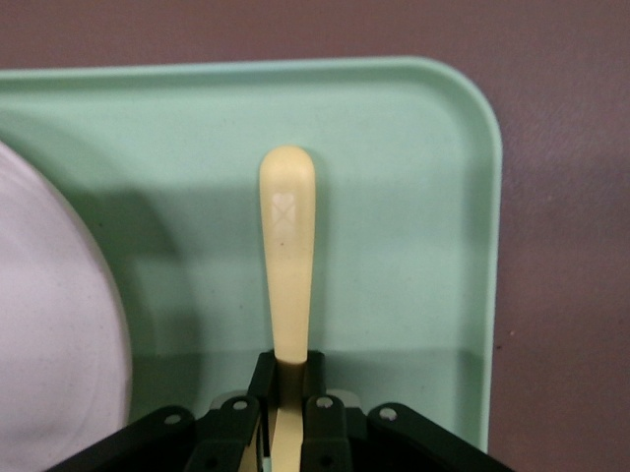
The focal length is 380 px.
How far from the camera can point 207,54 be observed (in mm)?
146

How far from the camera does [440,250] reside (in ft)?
0.477

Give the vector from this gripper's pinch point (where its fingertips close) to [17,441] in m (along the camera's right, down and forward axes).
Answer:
(-0.120, 0.029, 0.001)

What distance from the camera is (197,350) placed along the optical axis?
157mm

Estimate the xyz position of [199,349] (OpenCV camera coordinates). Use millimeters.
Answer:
(-49, 46, 157)

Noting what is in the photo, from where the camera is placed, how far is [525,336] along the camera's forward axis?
14.9 cm

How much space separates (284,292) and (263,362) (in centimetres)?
3.5

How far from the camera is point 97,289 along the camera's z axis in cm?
15.6

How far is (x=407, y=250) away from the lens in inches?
5.77

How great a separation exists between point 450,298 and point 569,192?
5.9cm

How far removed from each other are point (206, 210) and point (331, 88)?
0.221 ft

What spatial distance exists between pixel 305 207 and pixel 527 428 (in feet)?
0.414

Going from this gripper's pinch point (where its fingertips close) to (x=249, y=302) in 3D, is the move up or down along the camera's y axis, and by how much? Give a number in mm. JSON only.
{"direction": "up", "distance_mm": 34}

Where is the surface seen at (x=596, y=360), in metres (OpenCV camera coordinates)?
(0.109, 0.048, 0.147)

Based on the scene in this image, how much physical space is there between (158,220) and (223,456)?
96mm

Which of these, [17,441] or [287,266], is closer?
[287,266]

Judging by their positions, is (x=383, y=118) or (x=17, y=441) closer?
(x=383, y=118)

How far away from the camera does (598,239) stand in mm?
143

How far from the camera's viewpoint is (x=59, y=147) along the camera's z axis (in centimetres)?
15.2

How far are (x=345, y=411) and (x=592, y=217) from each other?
0.116m

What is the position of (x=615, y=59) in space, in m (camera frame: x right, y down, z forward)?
(0.107, -0.064, 0.136)

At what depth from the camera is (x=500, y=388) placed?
0.497 feet

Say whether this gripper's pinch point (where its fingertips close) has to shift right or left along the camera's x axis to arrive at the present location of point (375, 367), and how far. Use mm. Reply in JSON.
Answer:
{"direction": "right", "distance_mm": 34}

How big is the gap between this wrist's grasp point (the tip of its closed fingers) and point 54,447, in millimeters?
108
